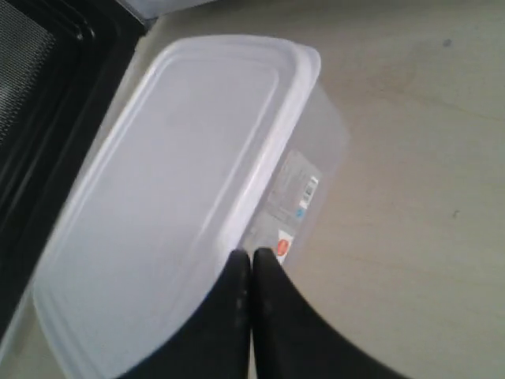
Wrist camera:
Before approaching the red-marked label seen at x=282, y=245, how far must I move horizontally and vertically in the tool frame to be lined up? 0.7 inches to the right and 1.1 inches down
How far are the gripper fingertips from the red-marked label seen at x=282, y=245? approx 2.9 inches
